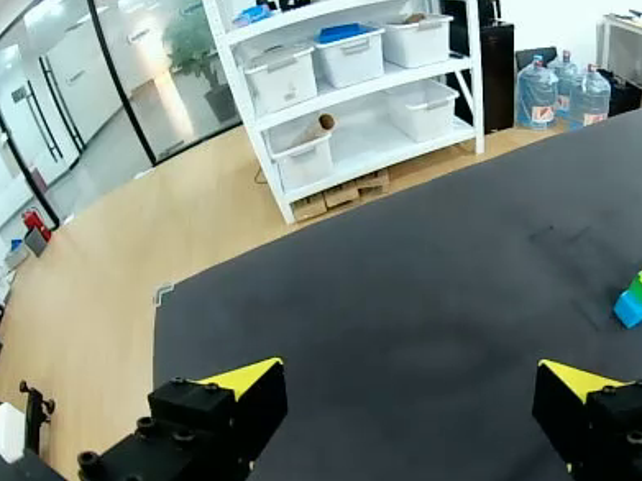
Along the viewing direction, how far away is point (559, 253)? About 34 cm
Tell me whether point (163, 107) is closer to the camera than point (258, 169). No
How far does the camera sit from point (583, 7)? About 158 cm
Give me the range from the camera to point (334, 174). About 163 cm
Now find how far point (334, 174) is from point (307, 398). About 139 cm
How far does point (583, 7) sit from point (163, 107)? About 357 cm
